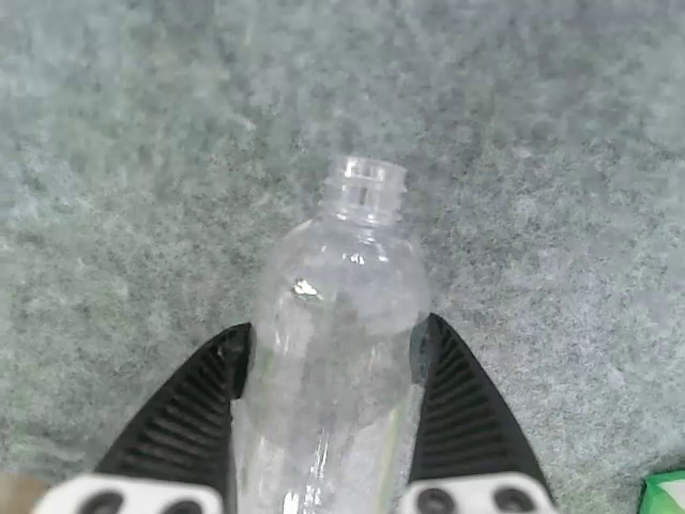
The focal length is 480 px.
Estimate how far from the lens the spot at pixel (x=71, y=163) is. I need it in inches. I'd estimate 5.8 in.
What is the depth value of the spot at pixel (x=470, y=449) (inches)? Depth: 3.5 in.
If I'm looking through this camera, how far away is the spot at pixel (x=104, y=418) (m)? I'd say 0.174 m.
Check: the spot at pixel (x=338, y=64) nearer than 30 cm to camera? yes
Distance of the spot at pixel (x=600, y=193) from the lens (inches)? 6.5 in, roughly.
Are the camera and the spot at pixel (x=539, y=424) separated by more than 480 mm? no
